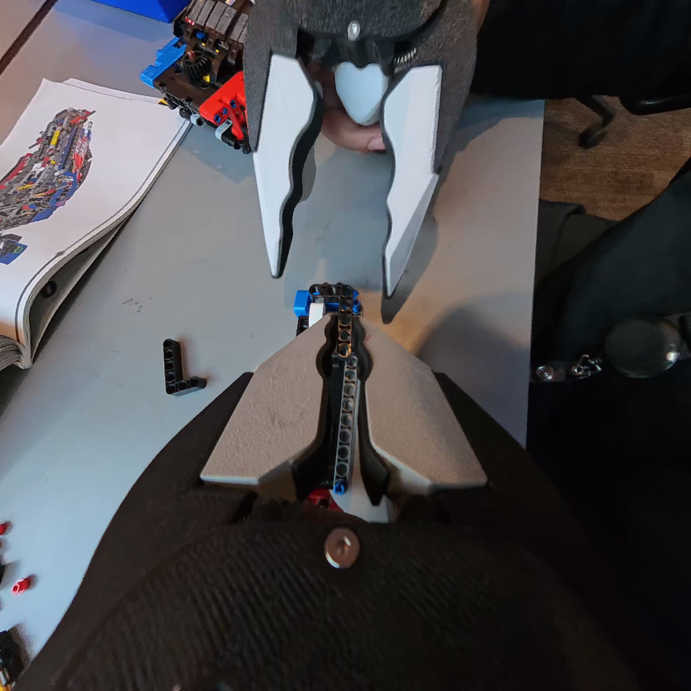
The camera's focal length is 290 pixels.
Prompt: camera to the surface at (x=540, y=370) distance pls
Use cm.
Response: About 17.8cm

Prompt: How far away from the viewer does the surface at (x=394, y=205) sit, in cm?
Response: About 14.5cm

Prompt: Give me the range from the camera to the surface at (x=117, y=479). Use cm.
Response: About 18.1cm

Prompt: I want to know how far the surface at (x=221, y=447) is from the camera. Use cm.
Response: About 7.1cm

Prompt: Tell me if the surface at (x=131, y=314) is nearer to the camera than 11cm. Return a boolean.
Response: False

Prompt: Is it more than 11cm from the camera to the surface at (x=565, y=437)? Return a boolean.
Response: True

